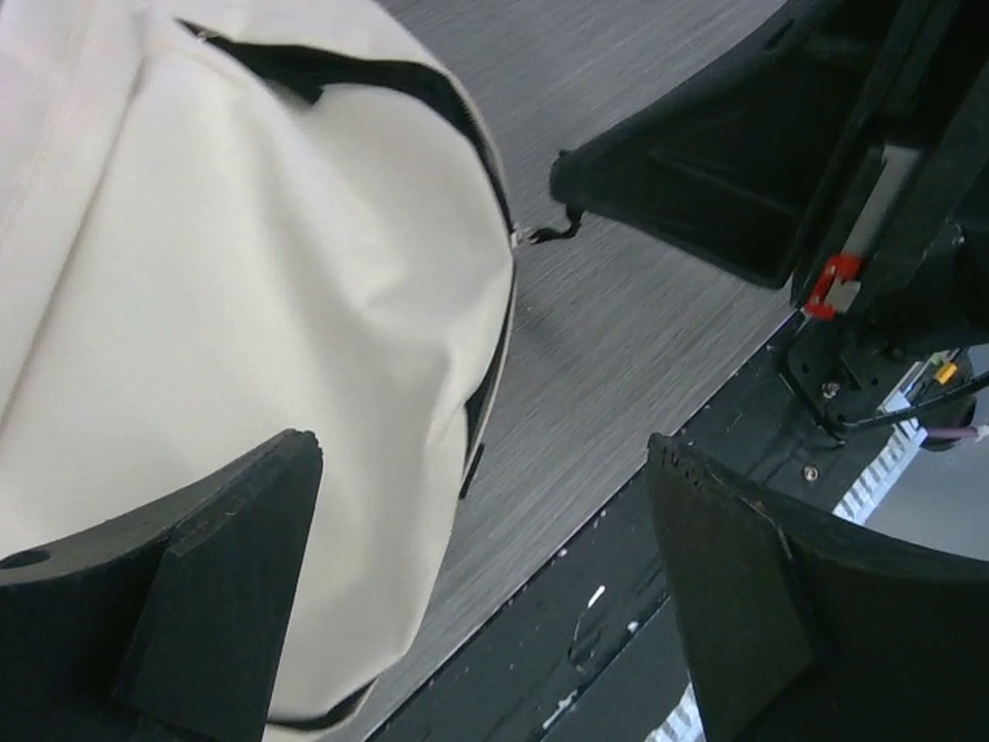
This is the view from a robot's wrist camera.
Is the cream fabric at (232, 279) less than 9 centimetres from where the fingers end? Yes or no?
no

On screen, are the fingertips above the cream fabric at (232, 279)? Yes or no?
no

